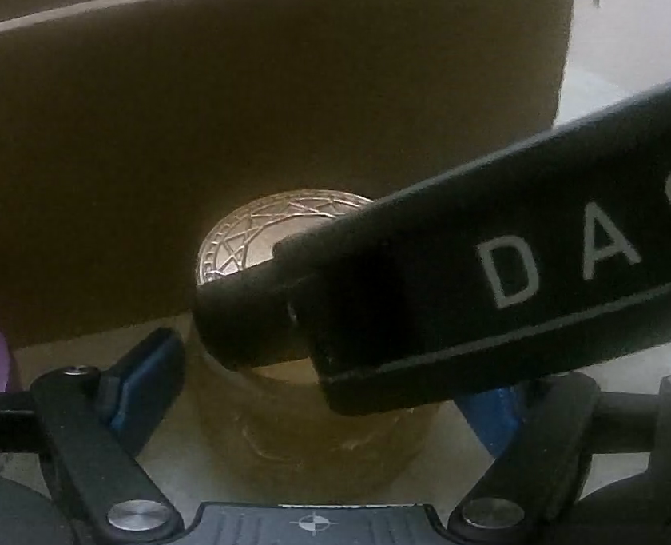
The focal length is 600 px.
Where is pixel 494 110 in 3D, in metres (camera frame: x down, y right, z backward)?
(-0.061, 0.061, -0.217)

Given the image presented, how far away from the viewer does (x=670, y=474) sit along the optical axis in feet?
0.221

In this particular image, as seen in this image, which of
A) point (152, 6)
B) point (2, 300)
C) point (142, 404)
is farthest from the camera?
point (2, 300)

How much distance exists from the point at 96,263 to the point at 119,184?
1.30 inches

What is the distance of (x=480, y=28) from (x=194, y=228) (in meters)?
0.121

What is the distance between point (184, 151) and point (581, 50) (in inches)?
27.02

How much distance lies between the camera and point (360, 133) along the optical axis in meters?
0.200

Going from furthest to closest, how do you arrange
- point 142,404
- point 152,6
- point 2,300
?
point 2,300
point 152,6
point 142,404

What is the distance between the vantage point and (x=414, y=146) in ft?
0.699

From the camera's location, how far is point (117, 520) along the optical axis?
6.4 cm

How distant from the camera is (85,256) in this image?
0.192 m

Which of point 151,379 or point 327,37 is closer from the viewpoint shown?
point 151,379

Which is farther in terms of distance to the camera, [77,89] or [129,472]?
[77,89]

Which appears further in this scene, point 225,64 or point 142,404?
point 225,64

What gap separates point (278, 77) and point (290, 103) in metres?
0.010

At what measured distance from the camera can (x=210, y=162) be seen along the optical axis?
0.186 m

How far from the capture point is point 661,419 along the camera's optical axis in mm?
82

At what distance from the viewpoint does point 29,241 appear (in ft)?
0.588

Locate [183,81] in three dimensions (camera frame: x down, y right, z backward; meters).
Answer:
(-0.055, -0.045, -0.164)

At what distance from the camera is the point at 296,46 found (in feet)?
0.558

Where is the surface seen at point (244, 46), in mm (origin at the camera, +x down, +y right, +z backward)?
(-66, -27, -164)

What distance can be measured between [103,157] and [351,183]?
0.088 metres

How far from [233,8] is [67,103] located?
0.055 meters
